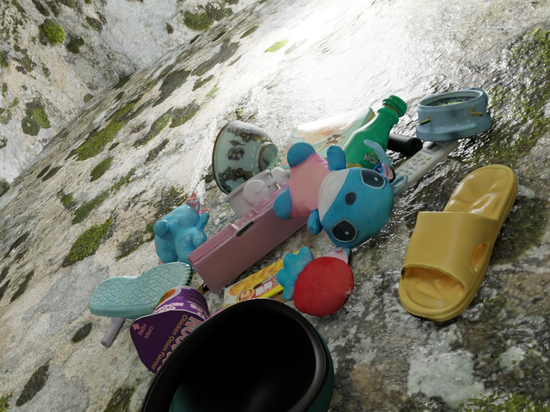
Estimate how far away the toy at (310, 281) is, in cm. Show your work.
Endpoints: (277, 280), (354, 280)
Actual size ≈ 11.0 cm
Apparent size = 354 - 277 = 77 px
Focal length ≈ 570 px
Distance = focal length · actual size / apparent size = 570 · 11.0 / 77 = 81.4 cm
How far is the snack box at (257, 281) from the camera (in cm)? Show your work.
Endpoints: (223, 295), (283, 287)
Actual size ≈ 9.6 cm
Apparent size = √((283 - 223)² + (295 - 287)²) = 61 px
Distance = focal length · actual size / apparent size = 570 · 9.6 / 61 = 89.7 cm
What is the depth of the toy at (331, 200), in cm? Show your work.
Endpoints: (274, 201), (394, 201)
Actual size ≈ 18.8 cm
Apparent size = 394 - 274 = 120 px
Distance = focal length · actual size / apparent size = 570 · 18.8 / 120 = 89.3 cm
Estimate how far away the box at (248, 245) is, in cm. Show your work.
Endpoints: (209, 290), (306, 217)
Actual size ≈ 21.7 cm
Apparent size = √((306 - 209)² + (290 - 217)²) = 121 px
Distance = focal length · actual size / apparent size = 570 · 21.7 / 121 = 102.2 cm
